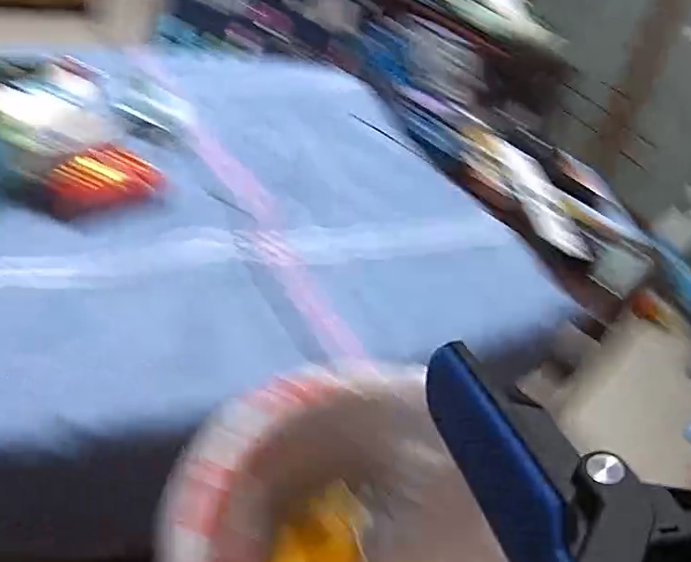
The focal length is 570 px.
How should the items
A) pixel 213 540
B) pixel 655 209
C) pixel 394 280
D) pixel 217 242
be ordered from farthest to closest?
pixel 655 209
pixel 394 280
pixel 217 242
pixel 213 540

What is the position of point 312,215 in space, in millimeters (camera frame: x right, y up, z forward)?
(-31, 60, 526)

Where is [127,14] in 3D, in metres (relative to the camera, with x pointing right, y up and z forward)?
(-0.692, 0.877, 1.633)

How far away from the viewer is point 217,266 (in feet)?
1.375

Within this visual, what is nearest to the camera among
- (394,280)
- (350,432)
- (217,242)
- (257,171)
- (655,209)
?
(350,432)

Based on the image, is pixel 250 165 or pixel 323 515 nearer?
pixel 323 515

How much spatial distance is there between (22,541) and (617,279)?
700 mm

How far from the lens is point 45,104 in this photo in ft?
1.448

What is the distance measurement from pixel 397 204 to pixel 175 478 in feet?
1.246

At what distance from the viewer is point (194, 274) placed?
403 millimetres

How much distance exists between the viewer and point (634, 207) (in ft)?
7.870

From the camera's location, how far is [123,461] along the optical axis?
297 millimetres

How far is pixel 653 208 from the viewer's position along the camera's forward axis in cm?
233.1

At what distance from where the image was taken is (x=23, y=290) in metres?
0.326

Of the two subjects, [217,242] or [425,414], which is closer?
[425,414]

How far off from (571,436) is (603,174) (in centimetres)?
171.0

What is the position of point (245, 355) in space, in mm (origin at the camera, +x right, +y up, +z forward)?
(-63, -49, 366)

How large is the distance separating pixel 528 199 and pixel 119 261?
1.646 feet

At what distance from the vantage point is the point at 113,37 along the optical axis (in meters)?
1.796

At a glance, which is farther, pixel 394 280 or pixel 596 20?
pixel 596 20

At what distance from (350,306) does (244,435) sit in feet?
0.521

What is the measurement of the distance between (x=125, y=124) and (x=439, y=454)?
43.2 centimetres

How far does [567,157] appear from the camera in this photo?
0.922 meters
